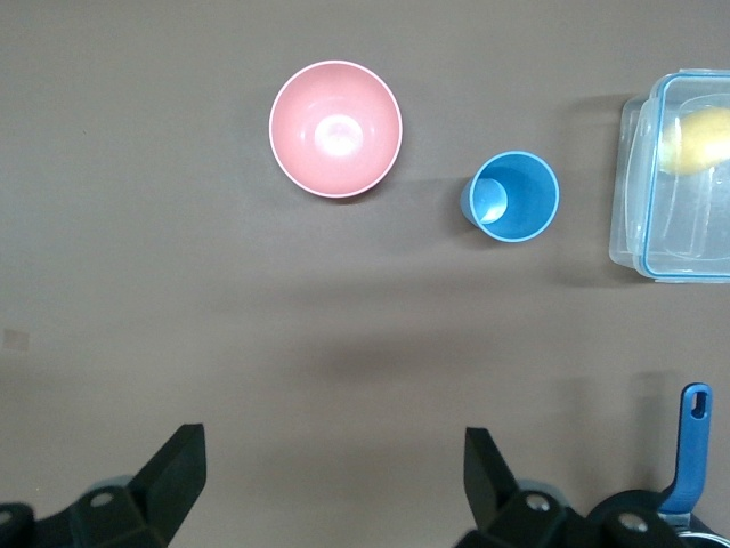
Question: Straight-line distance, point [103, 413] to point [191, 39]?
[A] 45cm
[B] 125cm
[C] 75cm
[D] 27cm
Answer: [A]

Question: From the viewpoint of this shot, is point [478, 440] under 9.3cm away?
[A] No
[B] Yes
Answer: [A]

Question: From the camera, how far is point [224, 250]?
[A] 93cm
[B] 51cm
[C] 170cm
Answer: [B]

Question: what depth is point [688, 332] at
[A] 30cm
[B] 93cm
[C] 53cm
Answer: [C]

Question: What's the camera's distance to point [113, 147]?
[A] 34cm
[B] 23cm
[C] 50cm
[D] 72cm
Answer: [C]

